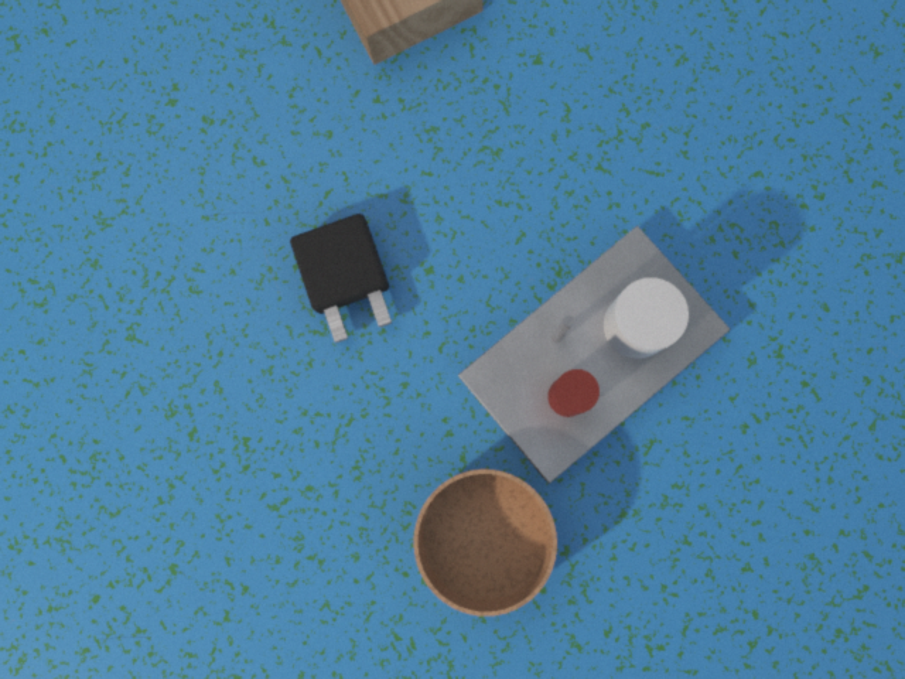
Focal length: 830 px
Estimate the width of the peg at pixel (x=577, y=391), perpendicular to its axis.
0.02 m
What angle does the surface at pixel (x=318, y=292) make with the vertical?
88°
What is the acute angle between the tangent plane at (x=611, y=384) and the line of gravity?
90°
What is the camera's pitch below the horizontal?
82°
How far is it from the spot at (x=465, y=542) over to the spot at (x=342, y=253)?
0.15 m
